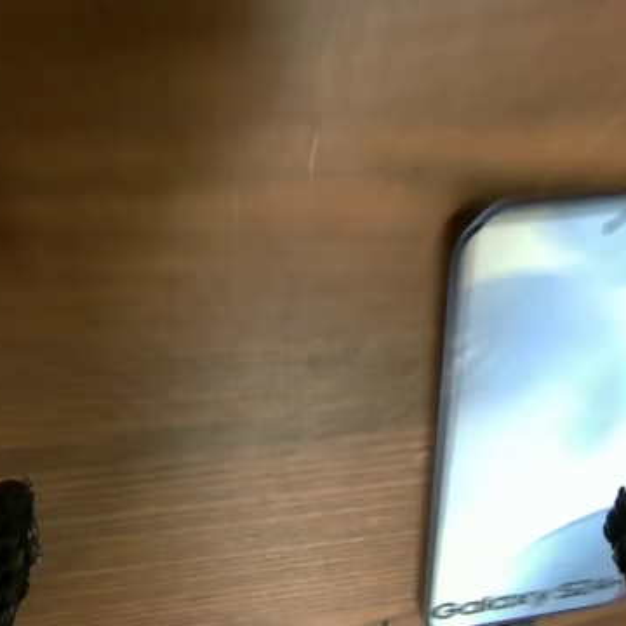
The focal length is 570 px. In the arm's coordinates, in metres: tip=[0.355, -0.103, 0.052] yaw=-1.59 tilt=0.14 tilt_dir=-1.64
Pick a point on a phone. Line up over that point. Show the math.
Phone: pixel (604, 279)
Going straight down, the gripper lands at: (274, 346)
Gap right in the image ~ 0.084 m
Gap up in the image ~ 0.018 m
Image right, in the arm's axes = (cos(yaw), sin(yaw)) = (cos(-1.59), sin(-1.59)) = (-0.019, -1.000)
Image up, in the arm's axes = (-sin(yaw), cos(yaw)) = (1.000, -0.019)
Move = gap right * image right + gap up * image up = 0.084 * (-0.019, -1.000) + 0.018 * (1.000, -0.019) = (0.016, -0.084) m
Target = tip + move = (0.355, -0.103) + (0.016, -0.084) = (0.371, -0.187) m
Length of the move = sqrt(0.016**2 + (-0.084)**2) = 0.086 m
Lined up to begin with (within 0.02 m)? 0.086 >= 0.02, so no
